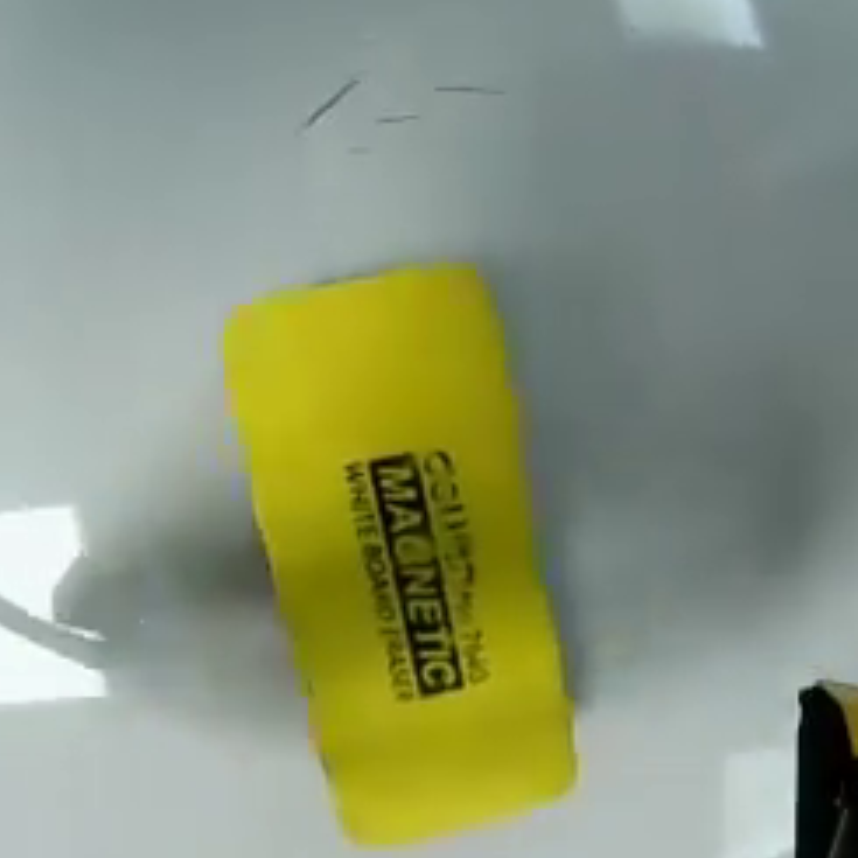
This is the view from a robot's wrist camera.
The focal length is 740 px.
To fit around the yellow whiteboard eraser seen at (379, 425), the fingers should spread 1.8 in.
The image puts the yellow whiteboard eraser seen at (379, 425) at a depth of 5.0 in.
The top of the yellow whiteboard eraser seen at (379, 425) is 1.1 in above the table.
